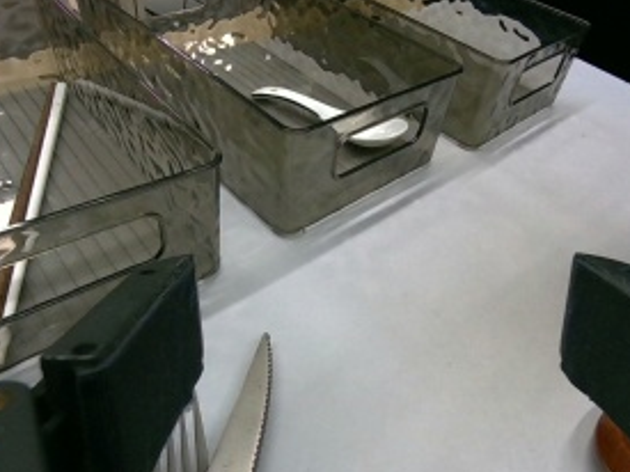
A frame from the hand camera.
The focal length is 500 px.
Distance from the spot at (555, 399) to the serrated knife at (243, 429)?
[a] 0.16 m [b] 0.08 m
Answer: a
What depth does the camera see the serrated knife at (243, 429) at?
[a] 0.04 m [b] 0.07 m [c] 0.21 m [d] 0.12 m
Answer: c
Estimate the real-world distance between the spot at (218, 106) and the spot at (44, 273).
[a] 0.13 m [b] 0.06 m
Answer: a
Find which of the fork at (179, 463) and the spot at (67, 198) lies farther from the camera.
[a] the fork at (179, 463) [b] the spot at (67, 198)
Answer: b
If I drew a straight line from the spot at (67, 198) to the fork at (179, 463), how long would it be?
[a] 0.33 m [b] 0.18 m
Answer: b
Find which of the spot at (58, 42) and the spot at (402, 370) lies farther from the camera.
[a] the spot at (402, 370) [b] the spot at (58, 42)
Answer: b
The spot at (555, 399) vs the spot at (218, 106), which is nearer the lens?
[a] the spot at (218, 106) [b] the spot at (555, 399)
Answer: b
